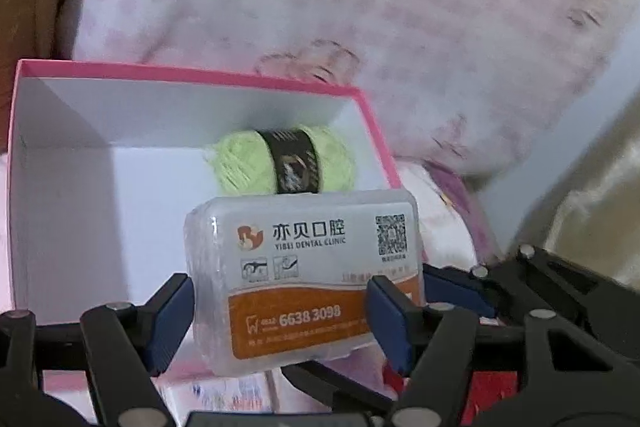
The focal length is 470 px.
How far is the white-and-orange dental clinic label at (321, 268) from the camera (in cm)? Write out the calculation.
Physical span ≈ 4.7 cm
Opposite edges: (312, 204), (332, 342)
Span in the image = sqrt((332 - 312)^2 + (342 - 204)^2) = 139 px
Depth = focal length * physical span / span in the image = 470 * 4.7 / 139 = 15.9 cm
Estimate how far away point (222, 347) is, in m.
0.14
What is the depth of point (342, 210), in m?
0.16
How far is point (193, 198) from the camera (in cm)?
40.1
